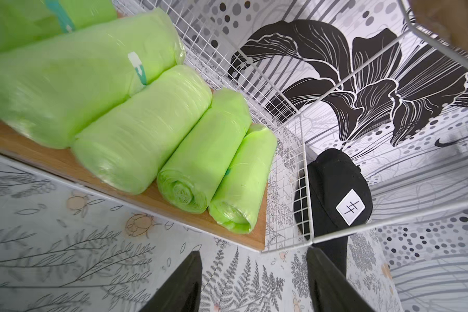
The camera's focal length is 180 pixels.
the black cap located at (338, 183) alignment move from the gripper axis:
Right: 16.2 cm / down: 10.5 cm.
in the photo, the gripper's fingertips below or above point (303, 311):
Above.
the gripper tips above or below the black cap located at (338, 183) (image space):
Below.
